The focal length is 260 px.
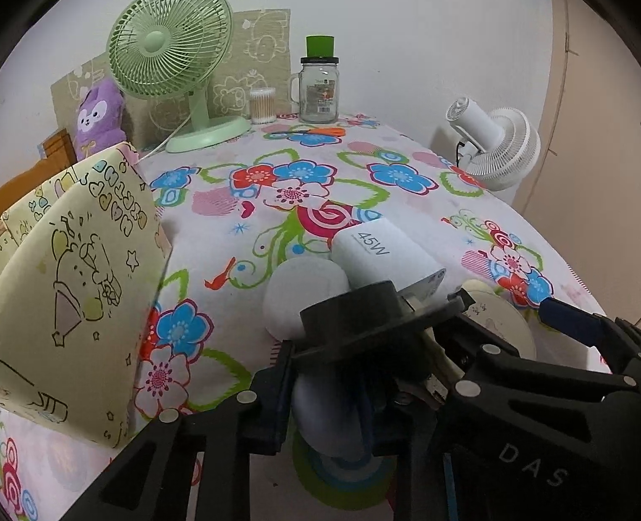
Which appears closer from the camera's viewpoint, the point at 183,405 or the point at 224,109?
the point at 183,405

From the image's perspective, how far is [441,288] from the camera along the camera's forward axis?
0.515ft

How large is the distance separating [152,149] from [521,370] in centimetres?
61.8

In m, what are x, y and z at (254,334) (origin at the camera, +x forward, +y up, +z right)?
(0.133, -0.040, -0.036)

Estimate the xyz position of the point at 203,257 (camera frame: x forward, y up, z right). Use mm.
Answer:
(178, 3, -87)

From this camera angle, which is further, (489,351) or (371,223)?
(371,223)

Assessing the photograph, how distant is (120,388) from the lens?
0.087m

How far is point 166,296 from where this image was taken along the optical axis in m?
0.151

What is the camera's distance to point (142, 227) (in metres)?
0.136

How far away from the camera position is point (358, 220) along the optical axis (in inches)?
8.25

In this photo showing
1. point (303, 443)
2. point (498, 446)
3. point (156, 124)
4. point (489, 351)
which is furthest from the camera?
point (156, 124)

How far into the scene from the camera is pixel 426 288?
13.7 cm

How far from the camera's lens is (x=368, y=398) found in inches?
3.00

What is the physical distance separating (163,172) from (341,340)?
14.42 inches

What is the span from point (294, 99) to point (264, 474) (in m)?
0.656

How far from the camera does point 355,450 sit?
3.28 inches

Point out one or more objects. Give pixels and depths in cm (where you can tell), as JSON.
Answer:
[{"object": "white fan", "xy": [498, 148], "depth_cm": 52.7}, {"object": "glass jar mug", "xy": [318, 89]}, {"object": "flowered tablecloth", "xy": [301, 190], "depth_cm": 24.6}, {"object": "black caster wheel", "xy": [351, 324], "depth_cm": 9.0}, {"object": "green desk fan", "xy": [171, 51]}, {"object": "white earbud case", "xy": [305, 291], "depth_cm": 13.0}]

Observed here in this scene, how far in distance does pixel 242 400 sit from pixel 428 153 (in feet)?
1.319
